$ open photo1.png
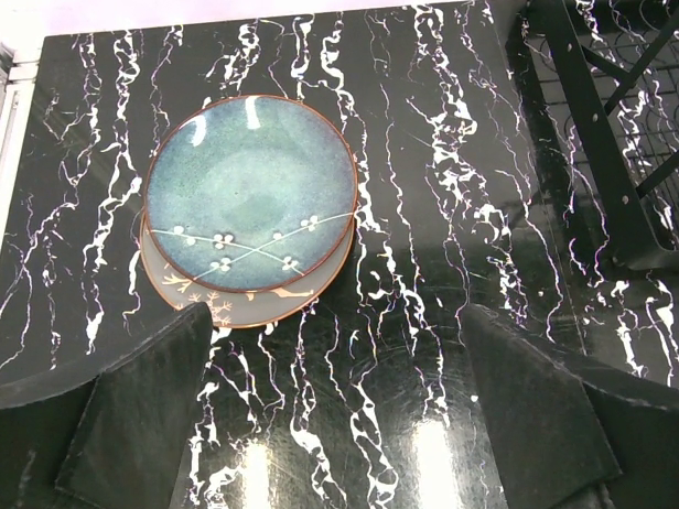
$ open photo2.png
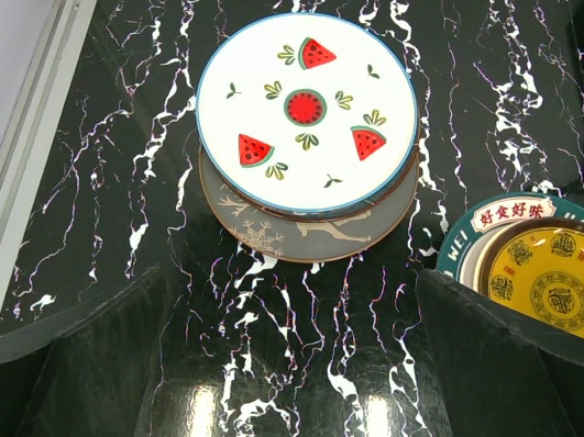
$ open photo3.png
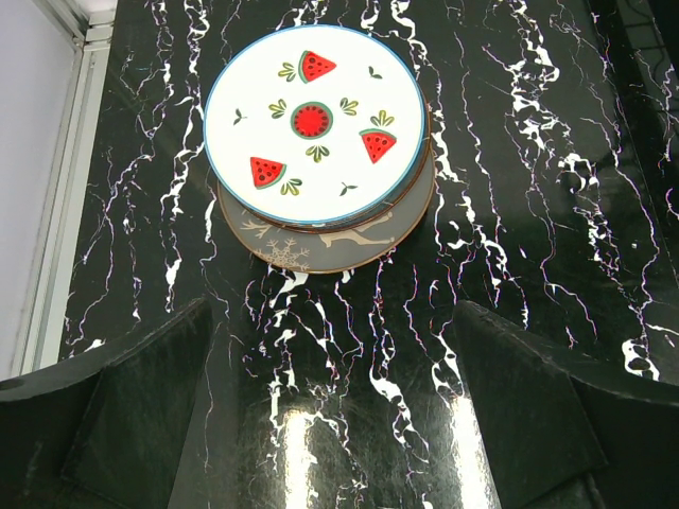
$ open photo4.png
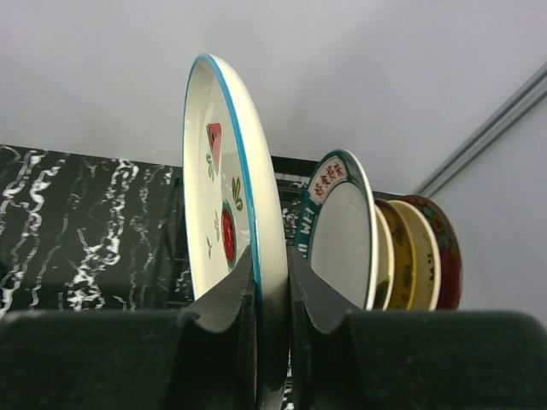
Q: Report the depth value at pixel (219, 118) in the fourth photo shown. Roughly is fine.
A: 206 millimeters
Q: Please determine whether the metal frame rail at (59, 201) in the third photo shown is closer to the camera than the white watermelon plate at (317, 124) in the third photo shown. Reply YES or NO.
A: NO
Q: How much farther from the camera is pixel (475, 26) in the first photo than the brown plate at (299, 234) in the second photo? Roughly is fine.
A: 160 millimeters
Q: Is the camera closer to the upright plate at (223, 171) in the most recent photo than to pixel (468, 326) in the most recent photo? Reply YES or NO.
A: NO
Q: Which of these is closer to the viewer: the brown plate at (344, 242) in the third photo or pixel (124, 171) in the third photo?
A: the brown plate at (344, 242) in the third photo
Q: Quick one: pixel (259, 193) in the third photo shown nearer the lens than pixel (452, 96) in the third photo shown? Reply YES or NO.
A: YES
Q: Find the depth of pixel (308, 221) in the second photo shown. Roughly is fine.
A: 390 millimeters
